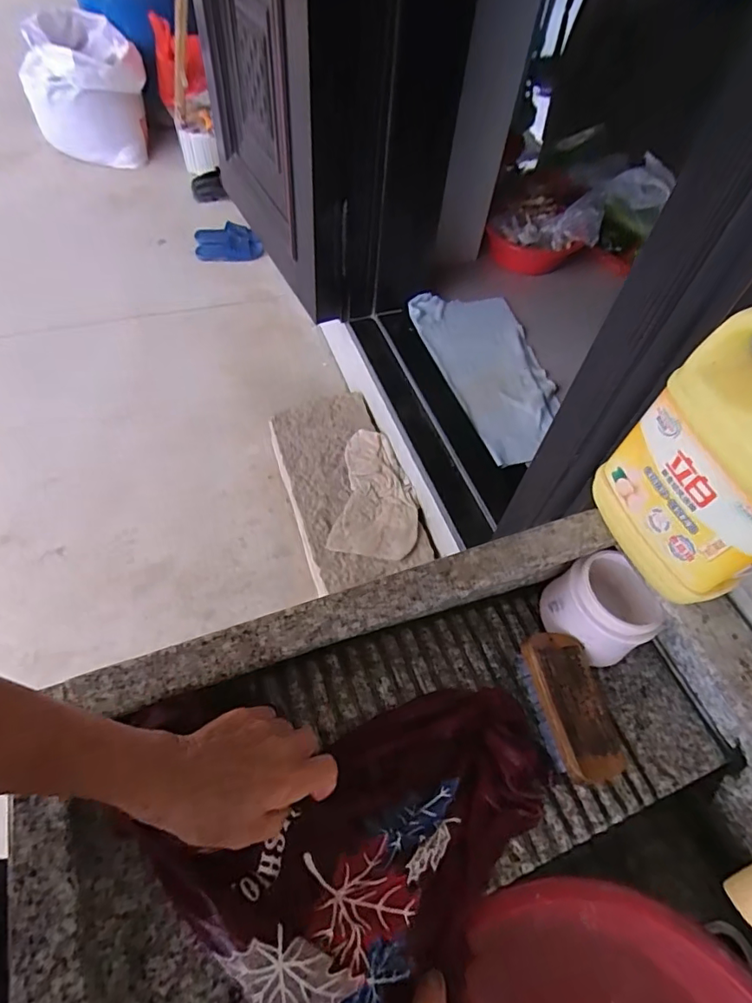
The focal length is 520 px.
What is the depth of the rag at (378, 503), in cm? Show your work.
Edges: (372, 431), (373, 559)
Actual size parallel to the image plane ≈ 31.5 cm
Size in pixels = √((373 − 372)² + (559 − 431)²) = 128 px
Distance from the camera = focal length × actual size ÷ size in pixels = 520 × 31.5 ÷ 128 = 128.0 cm
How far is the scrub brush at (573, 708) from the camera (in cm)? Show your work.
Edges: (539, 632), (605, 783)
Actual size parallel to the image plane ≈ 15.0 cm
Size in pixels = √((605 − 539)² + (783 − 632)²) = 165 px
Distance from the camera = focal length × actual size ÷ size in pixels = 520 × 15.0 ÷ 165 = 47.3 cm
